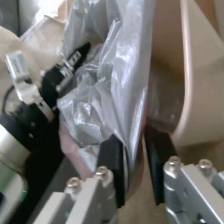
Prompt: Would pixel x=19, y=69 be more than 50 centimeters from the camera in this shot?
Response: no

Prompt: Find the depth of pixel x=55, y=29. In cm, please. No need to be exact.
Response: 59 centimeters, roughly.

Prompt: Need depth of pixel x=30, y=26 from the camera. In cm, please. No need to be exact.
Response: Around 65 centimeters.

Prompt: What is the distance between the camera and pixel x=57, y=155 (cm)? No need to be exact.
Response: The camera is 58 centimeters from pixel x=57, y=155.

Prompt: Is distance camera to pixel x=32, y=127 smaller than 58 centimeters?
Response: yes

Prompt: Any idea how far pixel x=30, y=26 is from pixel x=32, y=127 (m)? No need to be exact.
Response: Approximately 0.54 meters.

